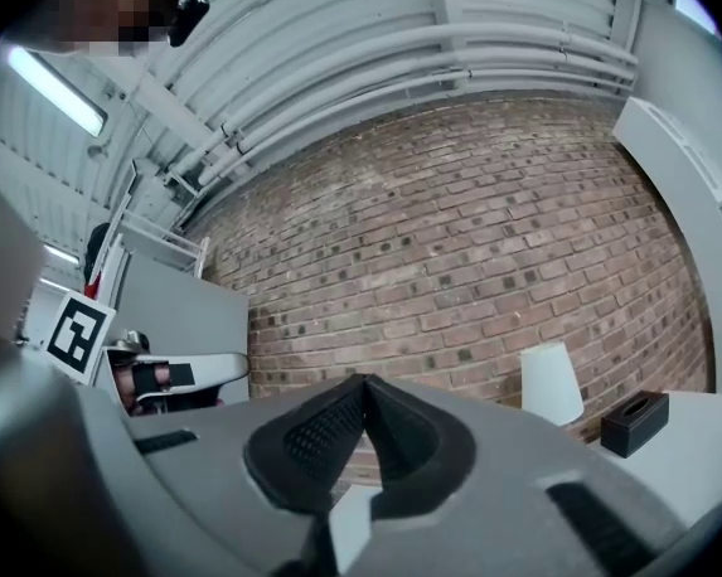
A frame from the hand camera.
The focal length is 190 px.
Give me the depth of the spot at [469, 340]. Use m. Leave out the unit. 0.506
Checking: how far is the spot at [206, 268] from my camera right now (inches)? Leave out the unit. 44.5
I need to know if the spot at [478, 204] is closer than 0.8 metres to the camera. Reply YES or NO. YES.
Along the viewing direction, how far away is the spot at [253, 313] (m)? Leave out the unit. 0.833
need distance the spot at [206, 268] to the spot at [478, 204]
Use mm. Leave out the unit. 1631
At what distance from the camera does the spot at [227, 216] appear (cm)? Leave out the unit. 122.3
